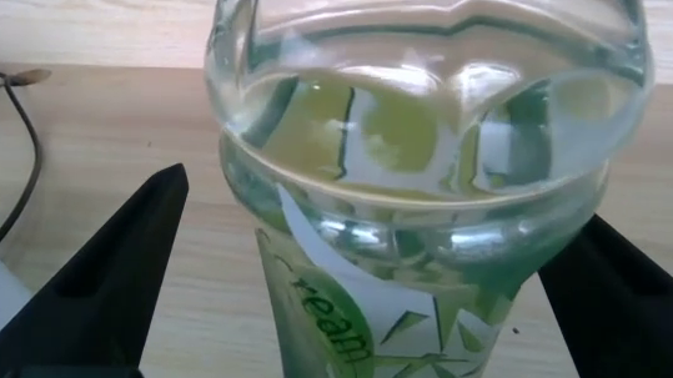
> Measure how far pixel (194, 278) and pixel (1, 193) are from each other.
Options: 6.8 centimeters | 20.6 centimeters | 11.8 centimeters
20.6 centimeters
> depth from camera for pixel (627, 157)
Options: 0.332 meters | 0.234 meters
0.332 meters
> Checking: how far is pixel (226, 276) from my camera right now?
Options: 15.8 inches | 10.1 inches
10.1 inches
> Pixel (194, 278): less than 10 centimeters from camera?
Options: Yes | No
No
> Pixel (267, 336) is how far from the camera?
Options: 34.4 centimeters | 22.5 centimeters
22.5 centimeters
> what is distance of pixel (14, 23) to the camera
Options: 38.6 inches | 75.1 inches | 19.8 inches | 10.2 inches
19.8 inches
